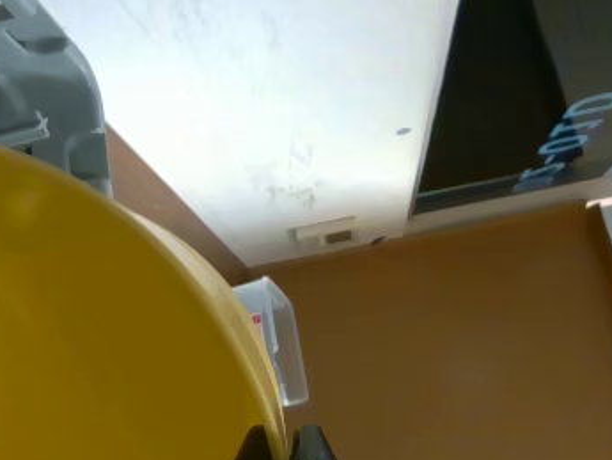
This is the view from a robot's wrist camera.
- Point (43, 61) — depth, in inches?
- roughly 11.5 inches
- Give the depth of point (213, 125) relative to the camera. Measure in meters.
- roughly 0.662 meters
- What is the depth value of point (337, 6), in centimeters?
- roughly 51.2 centimeters
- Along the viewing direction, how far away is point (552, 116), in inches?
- roughly 37.0 inches
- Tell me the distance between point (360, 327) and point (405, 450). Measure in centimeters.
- roughly 26.2 centimeters
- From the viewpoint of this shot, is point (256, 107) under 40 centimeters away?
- no
